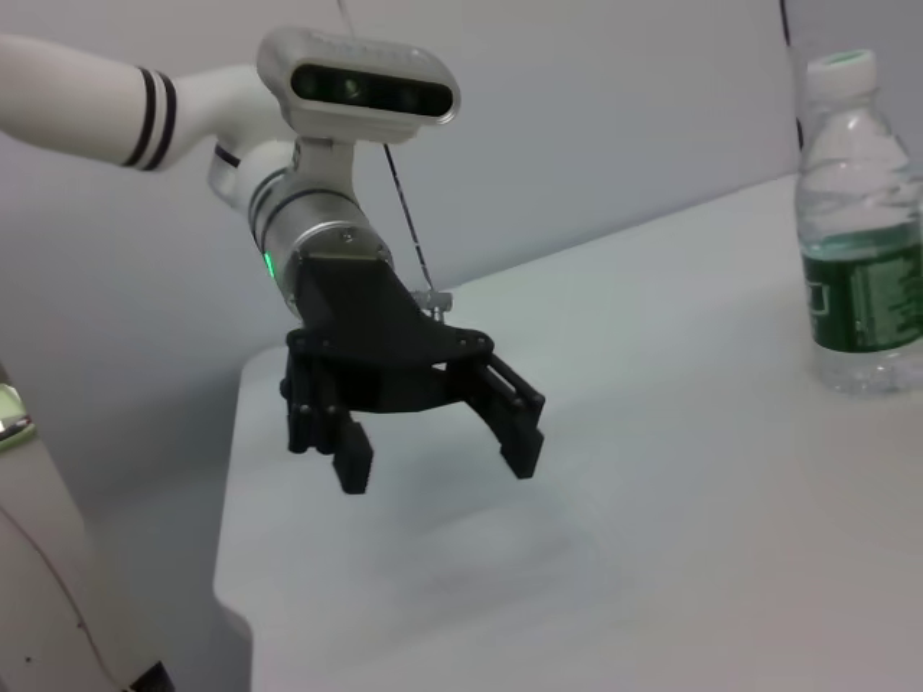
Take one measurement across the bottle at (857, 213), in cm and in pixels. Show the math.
Physical size ≈ 18.1 cm
Opposite edges: (849, 53), (868, 394)
Apparent size = √((868 - 849)² + (394 - 53)²) = 342 px
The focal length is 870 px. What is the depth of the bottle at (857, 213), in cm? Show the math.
Depth = focal length × physical size / apparent size = 870 × 18.1 / 342 = 46.0 cm
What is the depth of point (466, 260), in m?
0.868
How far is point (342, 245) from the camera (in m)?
0.425
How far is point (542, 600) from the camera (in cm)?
39.7
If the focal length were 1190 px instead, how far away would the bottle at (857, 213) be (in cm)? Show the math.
Depth = focal length × physical size / apparent size = 1190 × 18.1 / 342 = 63.0 cm
